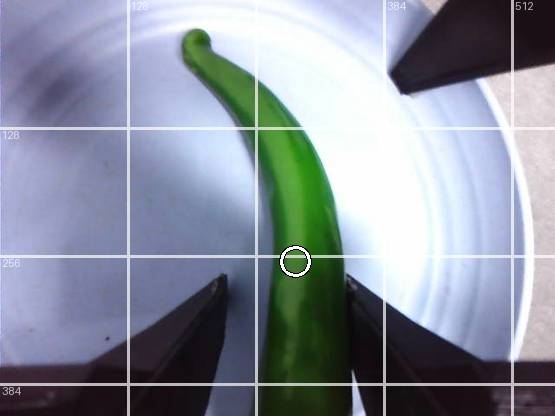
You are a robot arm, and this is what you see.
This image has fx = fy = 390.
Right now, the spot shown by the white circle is 2.1 centimetres from the gripper tips.
